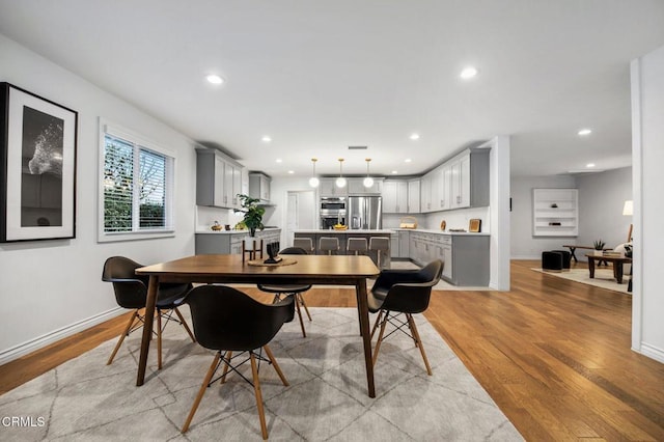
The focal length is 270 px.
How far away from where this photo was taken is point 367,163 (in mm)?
6324

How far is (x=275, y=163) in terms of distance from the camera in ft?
21.1

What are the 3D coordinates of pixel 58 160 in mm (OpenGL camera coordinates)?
(-2464, 547, -2420)

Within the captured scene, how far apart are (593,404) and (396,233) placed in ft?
19.9

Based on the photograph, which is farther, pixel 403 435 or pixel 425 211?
pixel 425 211

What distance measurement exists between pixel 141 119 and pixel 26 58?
1260 mm

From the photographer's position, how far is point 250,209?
2.22m

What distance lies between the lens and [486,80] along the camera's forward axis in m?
2.66

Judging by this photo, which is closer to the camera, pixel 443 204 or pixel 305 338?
pixel 305 338

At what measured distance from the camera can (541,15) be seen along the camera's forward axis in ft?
5.99

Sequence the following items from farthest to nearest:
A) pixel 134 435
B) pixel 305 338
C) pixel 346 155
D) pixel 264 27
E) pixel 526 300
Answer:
pixel 346 155, pixel 526 300, pixel 305 338, pixel 264 27, pixel 134 435

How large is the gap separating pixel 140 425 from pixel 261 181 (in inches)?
255

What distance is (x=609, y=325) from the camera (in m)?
2.95

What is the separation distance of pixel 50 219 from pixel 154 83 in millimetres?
1593

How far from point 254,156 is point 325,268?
4.49 meters

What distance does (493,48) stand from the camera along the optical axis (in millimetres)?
2170

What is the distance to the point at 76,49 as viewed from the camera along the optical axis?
2221 millimetres

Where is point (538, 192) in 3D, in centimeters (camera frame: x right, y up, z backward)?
(626, 86, -812)

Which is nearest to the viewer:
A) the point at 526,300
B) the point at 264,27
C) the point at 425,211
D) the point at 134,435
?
the point at 134,435

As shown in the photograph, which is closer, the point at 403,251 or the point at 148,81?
the point at 148,81

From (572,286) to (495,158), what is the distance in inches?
106

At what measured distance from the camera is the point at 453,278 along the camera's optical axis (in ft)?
15.4

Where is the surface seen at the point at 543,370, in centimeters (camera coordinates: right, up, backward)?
(159, -113, -202)
